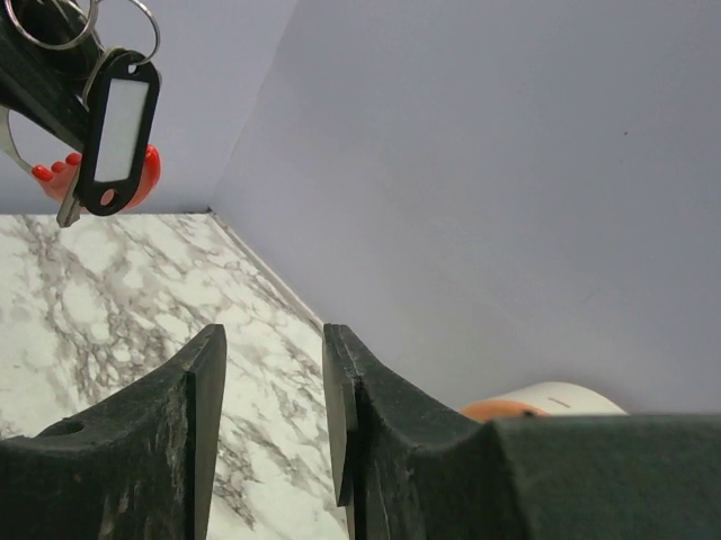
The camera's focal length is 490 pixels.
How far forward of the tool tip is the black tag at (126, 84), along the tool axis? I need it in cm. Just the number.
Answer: 4.4
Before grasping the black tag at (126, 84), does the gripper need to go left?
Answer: Yes.
